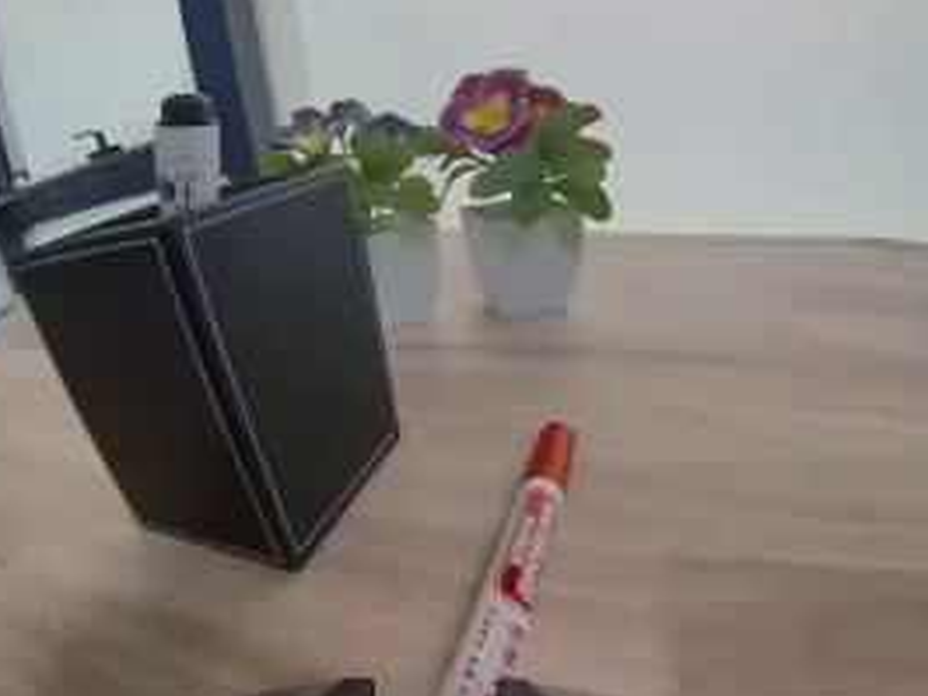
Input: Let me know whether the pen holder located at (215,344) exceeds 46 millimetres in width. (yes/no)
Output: Yes.
